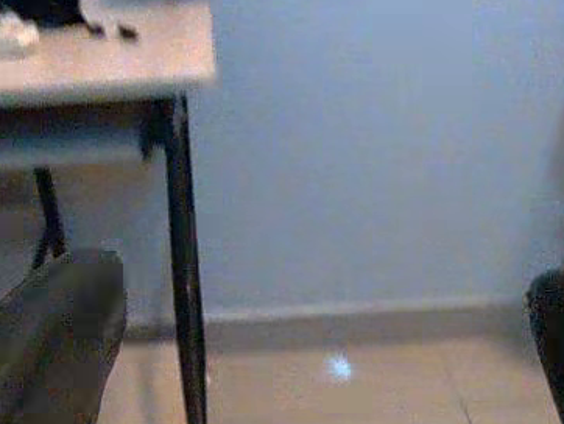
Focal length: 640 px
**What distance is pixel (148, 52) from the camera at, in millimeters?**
Somewhere near 621 millimeters.

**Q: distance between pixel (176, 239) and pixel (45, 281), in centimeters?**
My estimate is 64 centimeters.

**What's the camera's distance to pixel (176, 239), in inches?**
Somewhere near 28 inches.

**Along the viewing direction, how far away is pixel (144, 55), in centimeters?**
It's about 61 centimeters away.

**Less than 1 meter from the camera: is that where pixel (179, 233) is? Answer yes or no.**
Yes.

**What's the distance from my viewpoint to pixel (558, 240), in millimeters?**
Close to 1159 millimeters.

